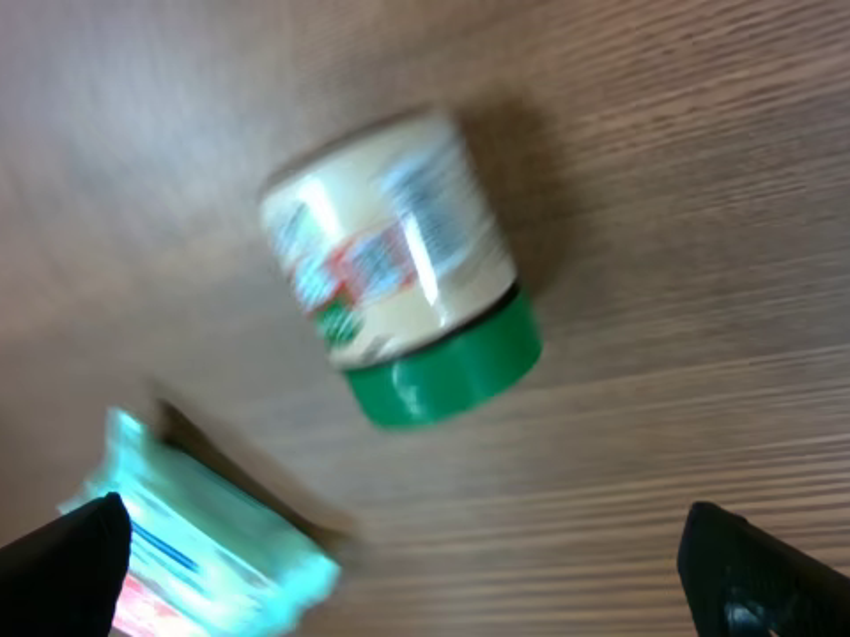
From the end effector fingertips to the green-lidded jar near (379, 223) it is 8.5 cm.
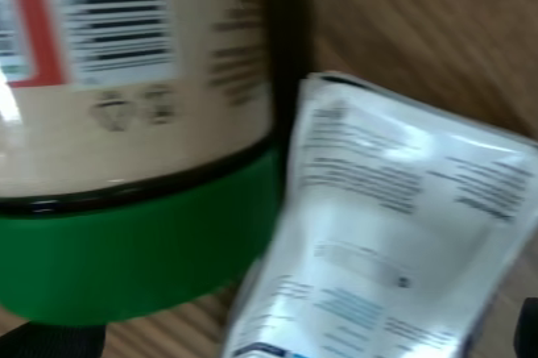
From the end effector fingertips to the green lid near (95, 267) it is 4.6 cm.
